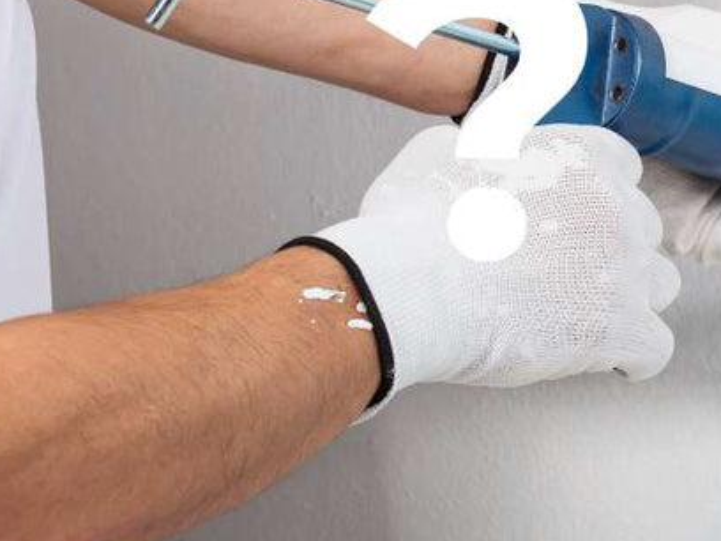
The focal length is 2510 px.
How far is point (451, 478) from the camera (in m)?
1.38
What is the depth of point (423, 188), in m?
1.07
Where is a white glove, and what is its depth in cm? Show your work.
Location: (520, 292)
Edges: (315, 243), (672, 267)
Apparent span = √((672 − 315)² + (267 − 243)²) = 358 px
Actual span ≈ 15.1 cm
Distance = focal length × actual span / apparent span = 2510 × 15.1 / 358 = 105.9 cm
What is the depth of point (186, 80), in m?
1.44
